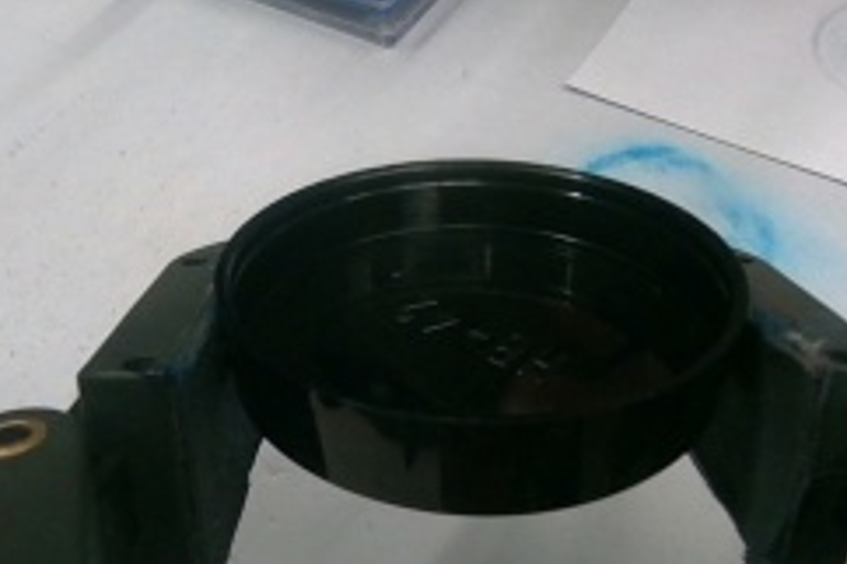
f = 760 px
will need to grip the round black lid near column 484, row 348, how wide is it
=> 5.8 centimetres.
